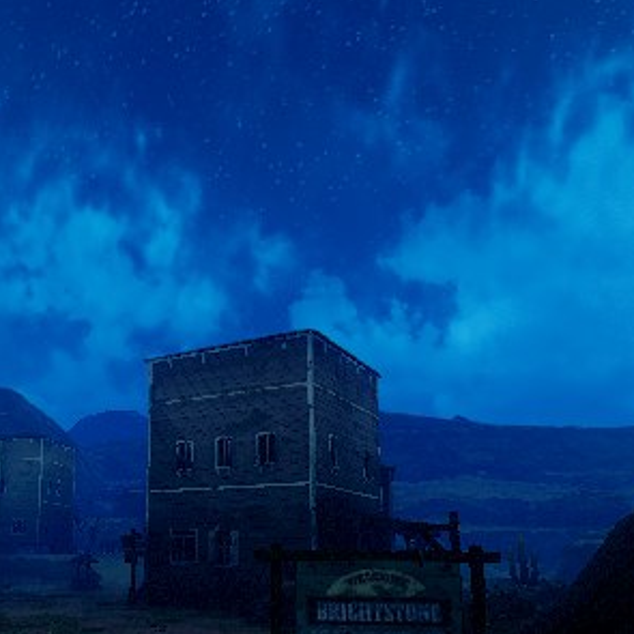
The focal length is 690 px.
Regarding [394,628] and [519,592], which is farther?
[519,592]

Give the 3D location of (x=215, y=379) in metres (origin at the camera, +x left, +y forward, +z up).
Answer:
(4.39, 29.57, -2.75)

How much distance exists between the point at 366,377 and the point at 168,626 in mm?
17576

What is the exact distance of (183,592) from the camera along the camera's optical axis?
27.1 metres

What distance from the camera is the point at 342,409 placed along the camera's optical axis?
1198 inches

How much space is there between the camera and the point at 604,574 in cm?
1353

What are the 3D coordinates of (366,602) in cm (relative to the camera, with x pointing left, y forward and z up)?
(-73, 972, -414)

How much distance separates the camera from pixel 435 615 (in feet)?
32.1

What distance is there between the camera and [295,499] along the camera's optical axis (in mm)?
26437

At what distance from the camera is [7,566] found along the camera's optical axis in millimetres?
51280

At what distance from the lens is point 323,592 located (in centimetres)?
969

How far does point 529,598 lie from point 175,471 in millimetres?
14948

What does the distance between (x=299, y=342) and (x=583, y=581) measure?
15381mm

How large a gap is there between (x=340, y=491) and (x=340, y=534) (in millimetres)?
1794

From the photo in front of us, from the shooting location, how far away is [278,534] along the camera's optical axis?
86.1 ft

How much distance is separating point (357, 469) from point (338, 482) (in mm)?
2488

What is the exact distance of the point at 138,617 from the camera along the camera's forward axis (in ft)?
66.2

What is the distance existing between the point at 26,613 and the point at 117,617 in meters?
4.60

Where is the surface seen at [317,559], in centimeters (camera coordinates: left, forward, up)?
(-2, 984, -357)
